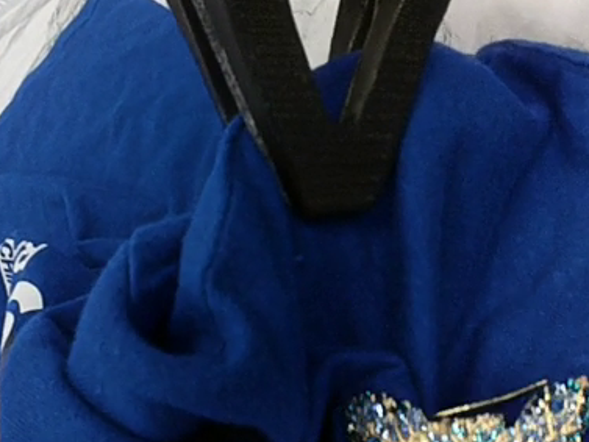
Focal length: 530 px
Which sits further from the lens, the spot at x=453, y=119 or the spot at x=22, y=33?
The spot at x=22, y=33.
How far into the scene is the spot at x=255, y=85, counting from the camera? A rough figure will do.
8 centimetres.
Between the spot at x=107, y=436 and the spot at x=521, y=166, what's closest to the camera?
The spot at x=107, y=436.
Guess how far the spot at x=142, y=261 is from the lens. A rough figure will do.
9 centimetres.
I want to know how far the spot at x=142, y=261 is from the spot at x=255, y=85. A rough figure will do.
4 centimetres.
